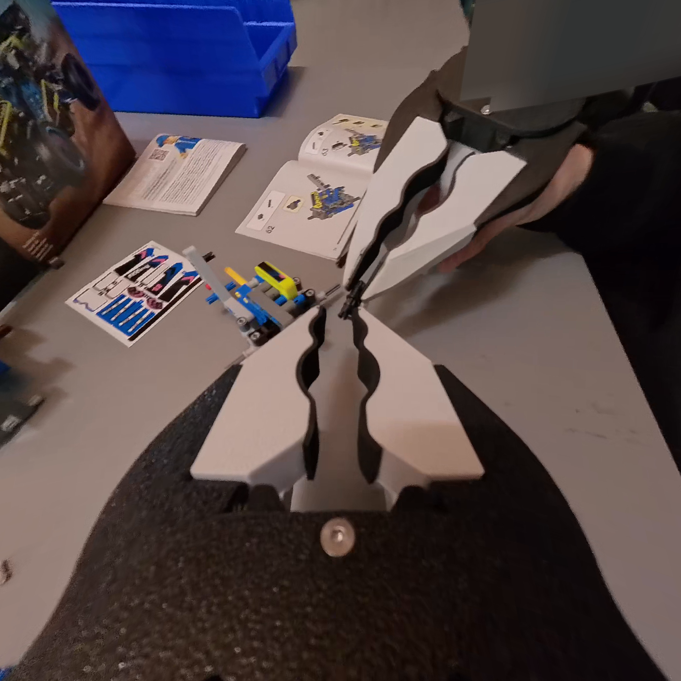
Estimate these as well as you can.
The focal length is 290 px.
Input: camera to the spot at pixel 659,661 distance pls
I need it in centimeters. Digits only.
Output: 12.2
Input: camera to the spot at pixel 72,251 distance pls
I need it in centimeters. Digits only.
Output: 25.6
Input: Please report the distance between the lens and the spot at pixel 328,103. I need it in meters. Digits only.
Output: 0.413
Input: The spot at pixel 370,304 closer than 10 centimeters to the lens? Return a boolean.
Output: false
